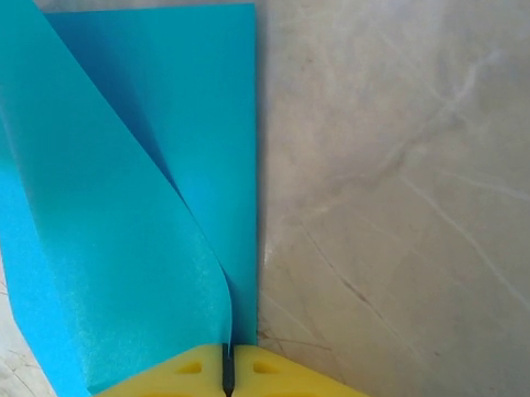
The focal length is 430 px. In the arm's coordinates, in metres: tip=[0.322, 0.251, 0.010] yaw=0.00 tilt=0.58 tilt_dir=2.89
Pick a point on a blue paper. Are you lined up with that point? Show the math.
Blue paper: pixel (114, 117)
Going straight down, the gripper lands at: (233, 364)
Error right in the picture ≈ -0.022 m
Error up in the picture ≈ 0.053 m
Picture right, in the arm's axes = (cos(yaw), sin(yaw)) = (cos(0.00), sin(0.00)) = (1.000, 0.000)
Picture up, in the arm's axes = (-sin(yaw), cos(yaw)) = (0.000, 1.000)
Move = error right × picture right + error up × picture up = -0.022 × (1.000, 0.000) + 0.053 × (0.000, 1.000) = (-0.022, 0.053) m
New position = tip + move = (0.322, 0.251) + (-0.022, 0.053) = (0.300, 0.304) m
Length of the move = √((-0.022)² + 0.053²) = 0.057 m
Lined up (within 0.02 m)? 0.057 ≥ 0.02, so no
